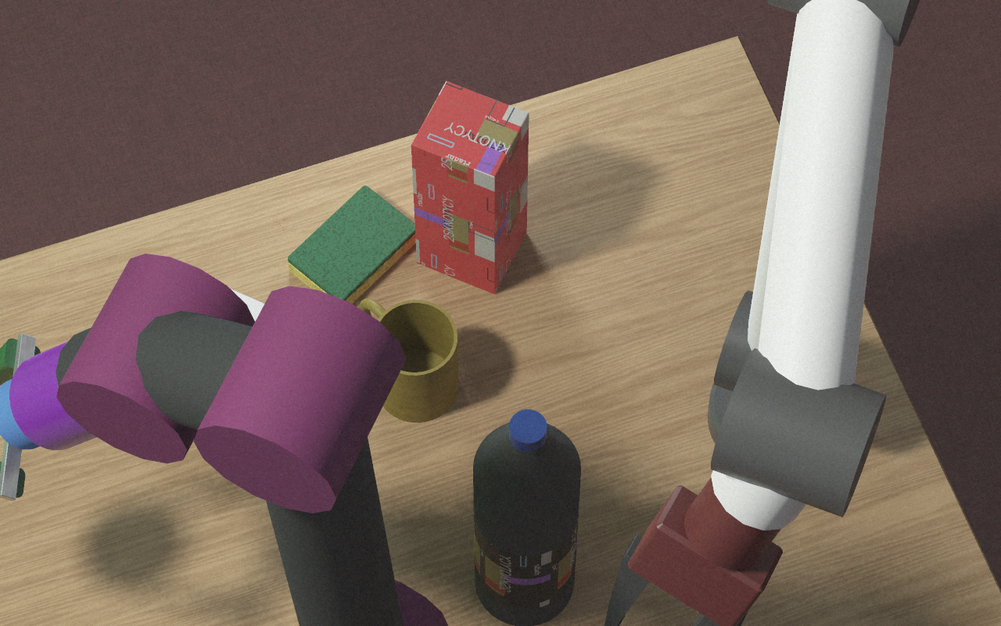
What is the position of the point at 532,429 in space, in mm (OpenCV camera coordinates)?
(25, 92, 2323)

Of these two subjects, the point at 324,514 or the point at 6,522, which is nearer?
the point at 324,514

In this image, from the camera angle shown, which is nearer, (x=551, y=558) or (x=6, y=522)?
(x=551, y=558)

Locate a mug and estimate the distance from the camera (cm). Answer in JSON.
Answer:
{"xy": [425, 357], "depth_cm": 269.9}

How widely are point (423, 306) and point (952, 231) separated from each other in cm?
122.2

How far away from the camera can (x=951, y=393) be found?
140.20 inches

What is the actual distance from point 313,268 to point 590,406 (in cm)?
28.7

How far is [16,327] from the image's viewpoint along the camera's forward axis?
271.7 centimetres

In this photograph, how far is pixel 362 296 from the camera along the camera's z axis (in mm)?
2733

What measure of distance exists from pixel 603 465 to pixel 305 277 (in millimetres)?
330

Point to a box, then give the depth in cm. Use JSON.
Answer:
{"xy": [470, 186], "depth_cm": 257.9}

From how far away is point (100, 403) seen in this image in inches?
82.45

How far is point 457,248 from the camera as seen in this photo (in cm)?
268.7

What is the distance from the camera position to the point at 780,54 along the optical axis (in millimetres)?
3791

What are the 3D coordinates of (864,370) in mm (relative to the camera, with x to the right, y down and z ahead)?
(334, 53, 2697)

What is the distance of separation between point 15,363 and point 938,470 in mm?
861

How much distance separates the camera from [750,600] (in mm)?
2081

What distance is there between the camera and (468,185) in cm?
257.9

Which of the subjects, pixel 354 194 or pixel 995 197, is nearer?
pixel 354 194
